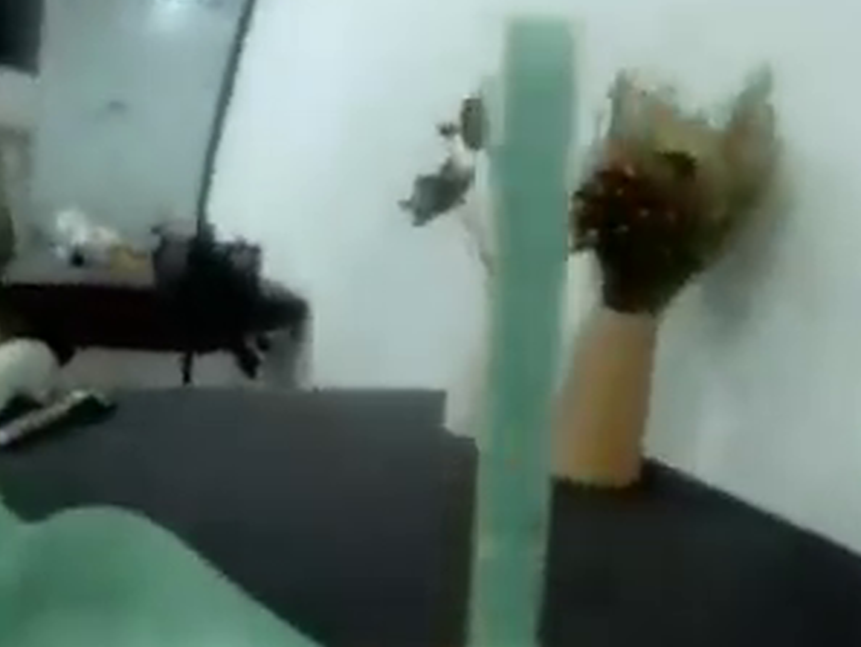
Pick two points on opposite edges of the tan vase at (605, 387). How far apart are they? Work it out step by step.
True span ≈ 13.9 cm
Endpoints: (593, 486), (615, 310)
Apparent span = √((615 − 593)² + (486 − 310)²) = 177 px
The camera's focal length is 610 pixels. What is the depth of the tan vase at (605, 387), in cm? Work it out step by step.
Depth = focal length × true span ÷ apparent span = 610 × 13.9 ÷ 177 = 47.9 cm
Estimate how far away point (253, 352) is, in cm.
122.4
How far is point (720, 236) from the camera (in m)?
0.451
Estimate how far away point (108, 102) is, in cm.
174.6
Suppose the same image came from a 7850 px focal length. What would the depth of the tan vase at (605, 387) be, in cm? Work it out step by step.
Depth = focal length × true span ÷ apparent span = 7850 × 13.9 ÷ 177 = 616.5 cm
